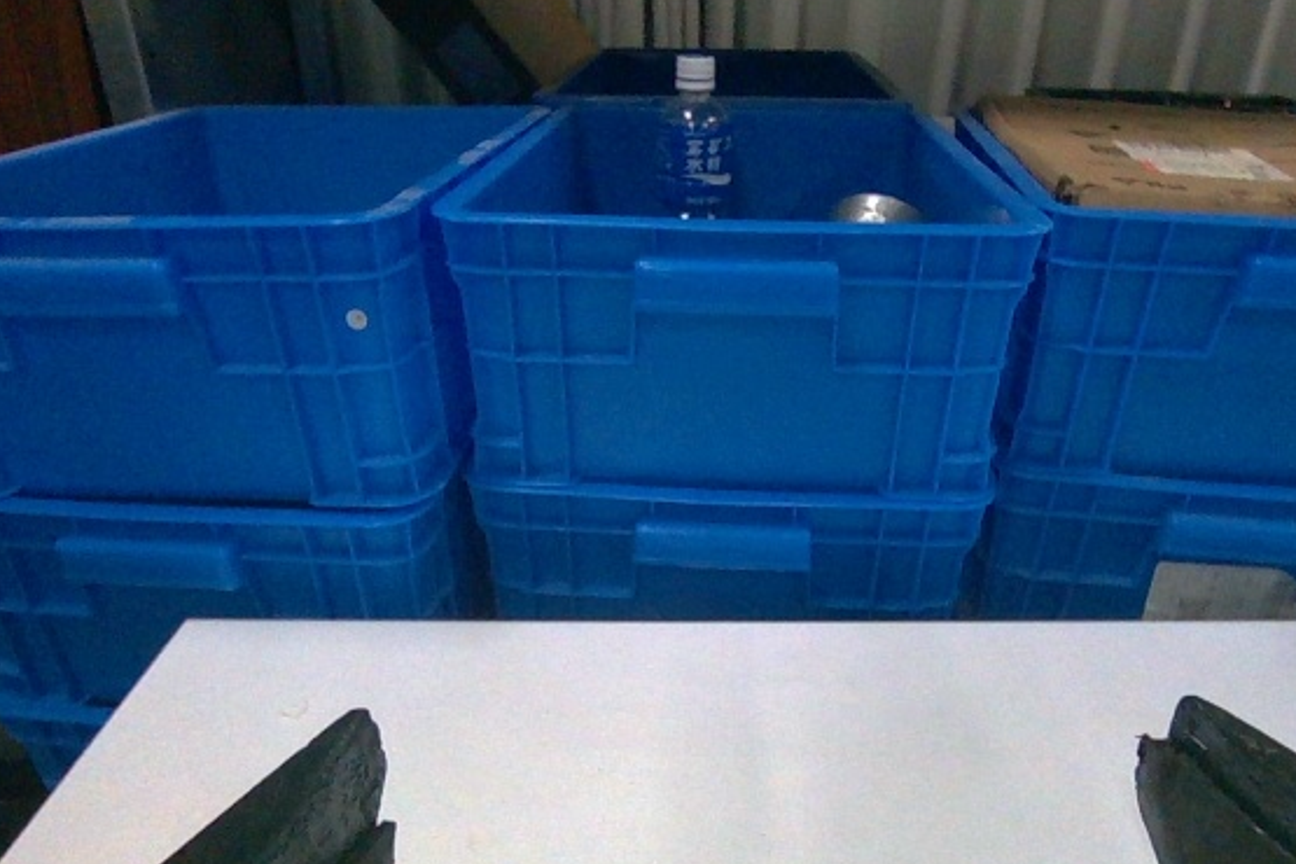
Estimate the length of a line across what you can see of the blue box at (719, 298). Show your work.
Physical size ~ 28.7 cm
Opposite edges: (463, 298), (1016, 298)
Size in pixels = 1016 - 463 = 553 px
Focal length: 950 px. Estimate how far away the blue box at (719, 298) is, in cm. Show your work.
Distance = focal length * physical size / size in pixels = 950 * 28.7 / 553 = 49.3 cm
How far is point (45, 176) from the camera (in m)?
0.60
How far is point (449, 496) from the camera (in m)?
0.56
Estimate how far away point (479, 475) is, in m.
0.55
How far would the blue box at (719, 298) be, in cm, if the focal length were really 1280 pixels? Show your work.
Distance = focal length * physical size / size in pixels = 1280 * 28.7 / 553 = 66.4 cm
